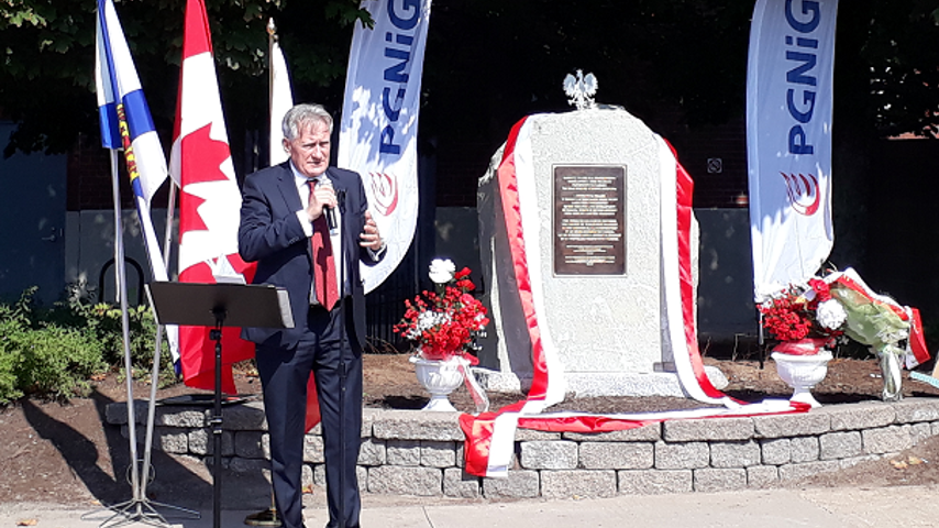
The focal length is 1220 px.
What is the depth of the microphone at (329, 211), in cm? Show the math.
Edges: (320, 177), (335, 229)
Actual size parallel to the image plane: about 22.0 cm
Size in the image = sqrt((335 - 320)^2 + (229 - 177)^2) = 54 px
Depth = focal length * actual size / size in the image = 1220 * 22.0 / 54 = 497.0 cm
